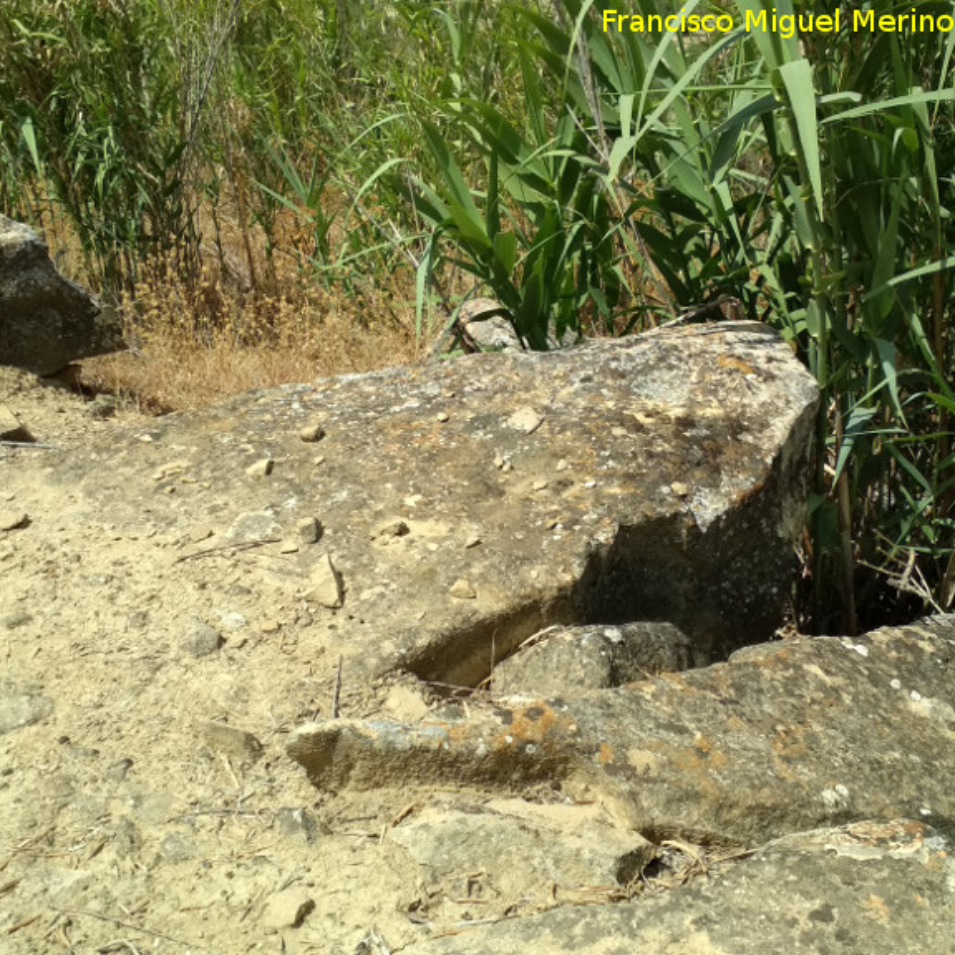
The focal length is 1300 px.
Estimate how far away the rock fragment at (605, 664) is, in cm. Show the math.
Opposite edges: (492, 671), (695, 651)
Physical size ~ 33.0 cm
Size in pixels = sqrt((695 - 492)**2 + (671 - 651)**2) = 204 px
Depth = focal length * physical size / size in pixels = 1300 * 33.0 / 204 = 210.3 cm
